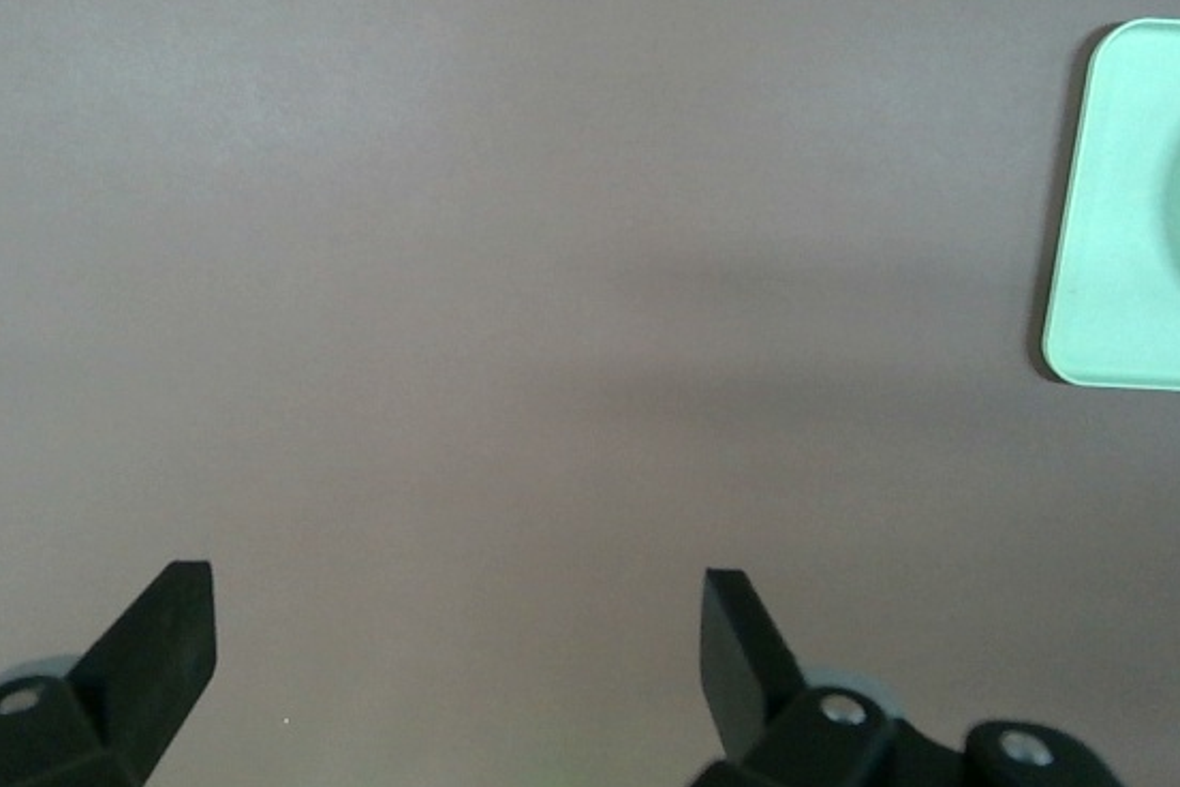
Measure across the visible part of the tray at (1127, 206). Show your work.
Physical size: about 26.3 cm
Opposite edges: (1113, 31), (1113, 388)
Apparent size = 388 - 31 = 357 px
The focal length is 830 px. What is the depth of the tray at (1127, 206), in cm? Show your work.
Distance from the camera = focal length * physical size / apparent size = 830 * 26.3 / 357 = 61.1 cm
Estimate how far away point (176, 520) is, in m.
0.642
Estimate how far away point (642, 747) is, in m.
0.673
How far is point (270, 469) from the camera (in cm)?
63.6
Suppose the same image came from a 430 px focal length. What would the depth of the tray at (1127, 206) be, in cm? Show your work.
Distance from the camera = focal length * physical size / apparent size = 430 * 26.3 / 357 = 31.7 cm
